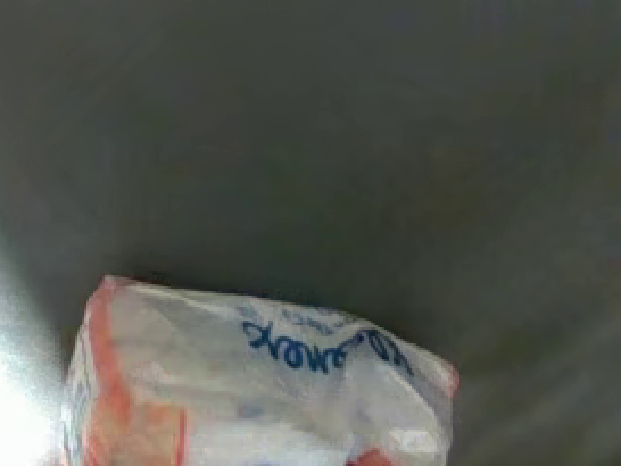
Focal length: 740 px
- depth of the spot at (92, 289): 89 mm
- depth of the spot at (117, 264): 89 mm
- depth of the spot at (5, 32): 73 mm
